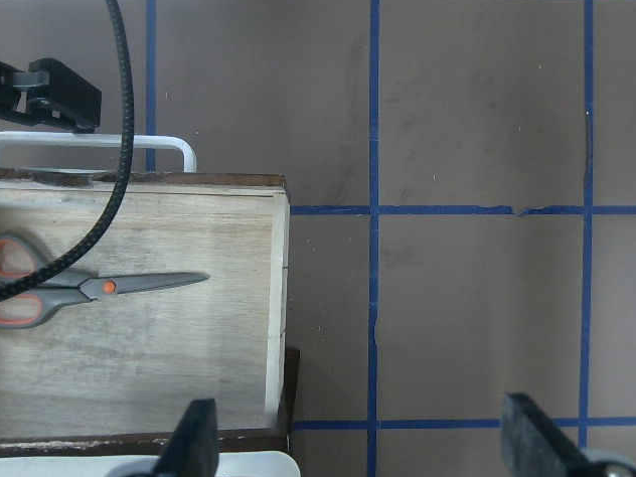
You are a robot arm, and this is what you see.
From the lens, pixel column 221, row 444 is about 12.0 in away.
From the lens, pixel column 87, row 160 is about 20.0 in away.
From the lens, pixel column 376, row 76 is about 20.0 in away.
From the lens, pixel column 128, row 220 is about 15.7 in away.
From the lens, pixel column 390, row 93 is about 20.1 in away.
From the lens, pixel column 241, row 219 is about 15.6 in away.
